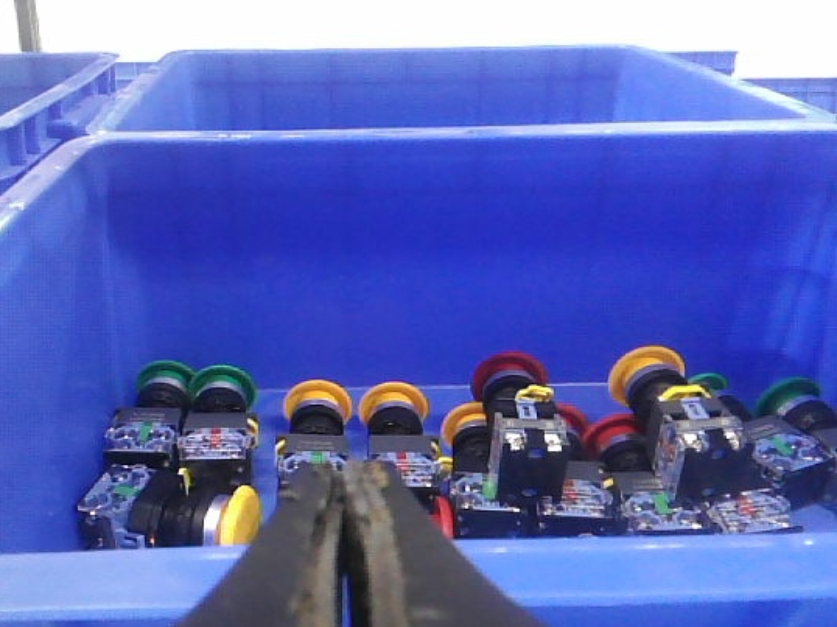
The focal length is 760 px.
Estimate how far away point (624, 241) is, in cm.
43.4
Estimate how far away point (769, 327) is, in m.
0.458
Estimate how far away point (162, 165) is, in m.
0.405
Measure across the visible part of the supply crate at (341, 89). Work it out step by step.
Real span ≈ 41.0 cm
Opposite edges: (124, 91), (734, 85)
Span in pixels = √((734 - 124)² + (91 - 85)²) = 610 px
